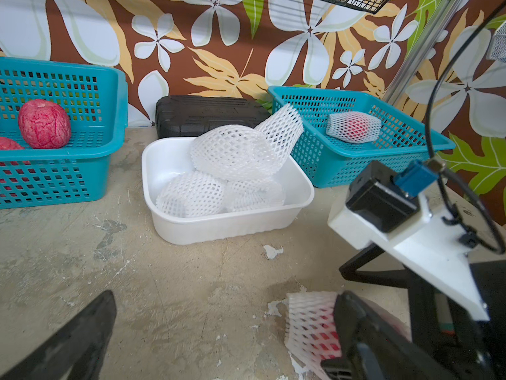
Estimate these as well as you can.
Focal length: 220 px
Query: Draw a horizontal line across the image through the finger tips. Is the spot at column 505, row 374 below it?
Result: yes
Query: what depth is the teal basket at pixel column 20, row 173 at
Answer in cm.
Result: 24.7
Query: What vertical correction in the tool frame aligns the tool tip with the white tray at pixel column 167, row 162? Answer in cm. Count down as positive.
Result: 5.9
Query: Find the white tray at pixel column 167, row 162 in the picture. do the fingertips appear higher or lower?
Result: lower
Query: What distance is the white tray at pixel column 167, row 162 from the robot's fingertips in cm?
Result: 30.2
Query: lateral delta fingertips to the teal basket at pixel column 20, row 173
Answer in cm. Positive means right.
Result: -22.7
